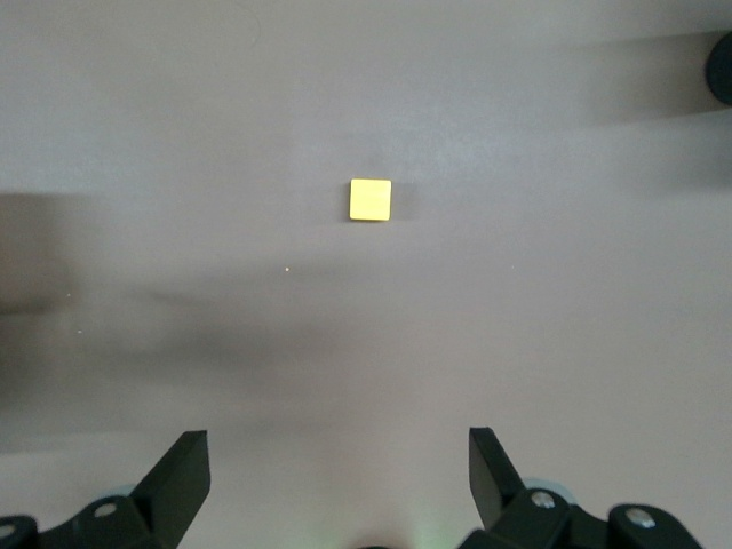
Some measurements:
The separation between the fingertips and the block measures 0.417 m.
